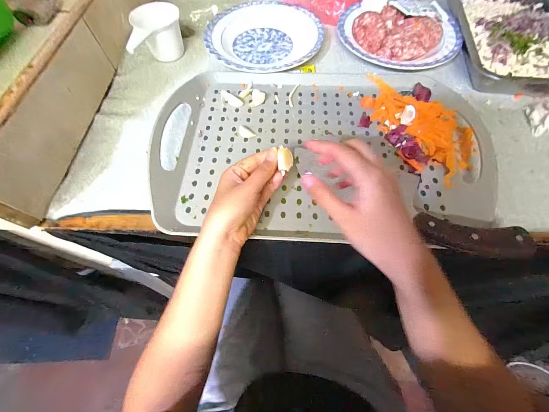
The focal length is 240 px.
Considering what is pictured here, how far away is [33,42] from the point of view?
0.318 m

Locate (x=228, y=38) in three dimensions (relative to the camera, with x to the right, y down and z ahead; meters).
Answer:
(-0.091, -0.330, 0.474)

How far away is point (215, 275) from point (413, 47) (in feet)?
1.631

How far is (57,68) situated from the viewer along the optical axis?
1.053 feet

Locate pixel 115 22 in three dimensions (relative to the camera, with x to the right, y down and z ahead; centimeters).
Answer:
(-28.2, -32.6, 42.8)

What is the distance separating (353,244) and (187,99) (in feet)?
1.121

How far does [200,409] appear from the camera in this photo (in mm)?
368

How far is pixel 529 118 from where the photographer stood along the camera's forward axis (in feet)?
1.227

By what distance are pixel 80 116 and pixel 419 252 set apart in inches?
18.78

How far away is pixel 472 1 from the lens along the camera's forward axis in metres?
0.501

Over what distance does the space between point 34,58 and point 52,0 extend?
0.122 metres

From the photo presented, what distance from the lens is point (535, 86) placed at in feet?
1.309

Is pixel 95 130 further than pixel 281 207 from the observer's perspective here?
Yes

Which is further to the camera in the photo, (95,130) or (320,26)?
(320,26)

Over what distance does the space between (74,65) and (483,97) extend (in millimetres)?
641

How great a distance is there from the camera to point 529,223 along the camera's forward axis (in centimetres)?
31.0

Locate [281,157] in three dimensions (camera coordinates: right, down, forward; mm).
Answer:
(8, -52, 262)

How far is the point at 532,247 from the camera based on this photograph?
25.4cm

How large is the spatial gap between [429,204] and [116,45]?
1.903ft

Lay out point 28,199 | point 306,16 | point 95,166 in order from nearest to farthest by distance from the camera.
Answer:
point 28,199 → point 95,166 → point 306,16

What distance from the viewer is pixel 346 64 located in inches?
17.73

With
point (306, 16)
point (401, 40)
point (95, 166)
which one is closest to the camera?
point (95, 166)

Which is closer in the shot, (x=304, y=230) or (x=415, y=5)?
(x=304, y=230)
